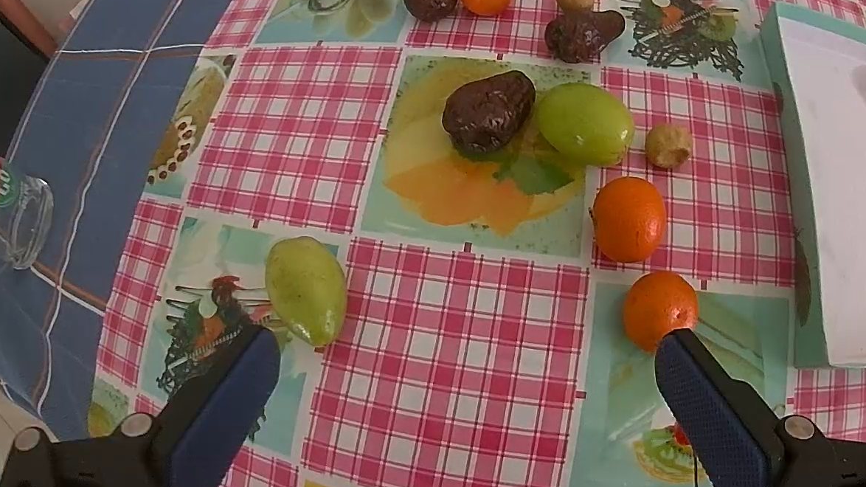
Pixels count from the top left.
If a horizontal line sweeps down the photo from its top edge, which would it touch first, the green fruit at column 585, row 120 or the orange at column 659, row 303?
The green fruit
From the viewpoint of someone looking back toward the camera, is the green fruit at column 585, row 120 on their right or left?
Left
